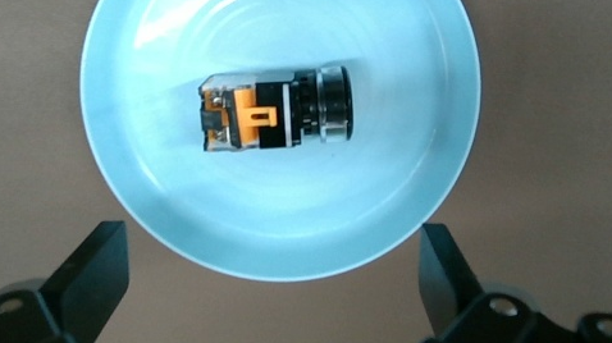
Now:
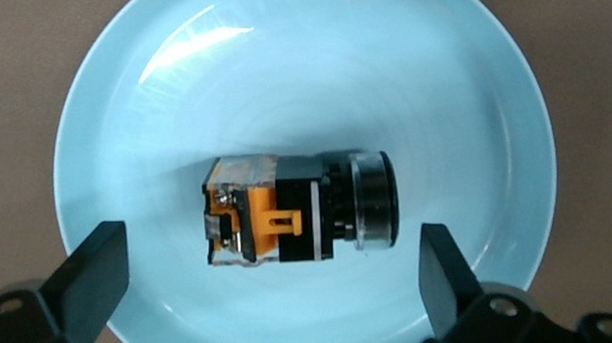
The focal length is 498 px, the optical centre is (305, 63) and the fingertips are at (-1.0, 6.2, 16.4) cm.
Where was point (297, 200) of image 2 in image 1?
[273, 99]
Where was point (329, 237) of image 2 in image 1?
[298, 127]
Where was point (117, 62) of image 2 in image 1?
out of view
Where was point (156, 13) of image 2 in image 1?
out of view
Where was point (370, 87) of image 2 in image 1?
[335, 18]
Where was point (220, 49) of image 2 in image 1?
out of view
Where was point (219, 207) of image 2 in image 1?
[212, 106]
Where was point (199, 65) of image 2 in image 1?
[195, 0]
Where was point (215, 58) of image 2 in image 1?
out of view
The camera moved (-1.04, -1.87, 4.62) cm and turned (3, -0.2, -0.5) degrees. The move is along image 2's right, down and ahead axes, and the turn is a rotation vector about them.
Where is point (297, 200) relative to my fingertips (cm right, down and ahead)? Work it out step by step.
Match in image 1: (273, 99)
Lens distortion: small
Corrected for the turn = (273, 99) rotated by (-3, 0.2, 0.5) degrees = (274, 125)
Shift in y = 125 - 200 = -75 px
Pixels from centre = 125 - 63 = 62 px
Depth = (focal length * move down - pixels from centre * move ahead) / shift = (498 * (-1.87) - 62 * 4.62) / (-75) = (-931.26 - 286.44) / (-75) = -1217.7 / (-75) = 16.2 cm
Right of the camera = (x - centre x) * depth / focal length = (297 - 305) * 16.2 / 498 = -0.3 cm
Down from the camera = (y - centre y) * depth / focal length = (200 - 63) * 16.2 / 498 = 4.5 cm
Offset = (right, down, depth) - fingertips = (-0.3, 4.5, 16.2) - (-1.0, 6.2, 16.4) = (0.7, -1.7, -0.2) cm
Is that point where the fingertips would close? maybe
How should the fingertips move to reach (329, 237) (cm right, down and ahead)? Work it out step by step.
Match in image 1: (298, 127)
Lens distortion: small
Corrected for the turn = (298, 127) rotated by (-3, 0.2, 0.5) degrees = (299, 154)
Shift in y = 154 - 237 = -83 px
Pixels from centre = 154 - 63 = 91 px
Depth = (focal length * move down - pixels from centre * move ahead) / shift = (498 * (-1.87) - 91 * 4.62) / (-83) = (-931.26 - 420.42) / (-83) = -1351.68 / (-83) = 16.3 cm
Right of the camera = (x - centre x) * depth / focal length = (329 - 305) * 16.3 / 498 = 0.8 cm
Down from the camera = (y - centre y) * depth / focal length = (237 - 63) * 16.3 / 498 = 5.7 cm
Offset = (right, down, depth) - fingertips = (0.8, 5.7, 16.3) - (-1.0, 6.2, 16.4) = (1.8, -0.5, -0.1) cm
Is that point where the fingertips would close? yes
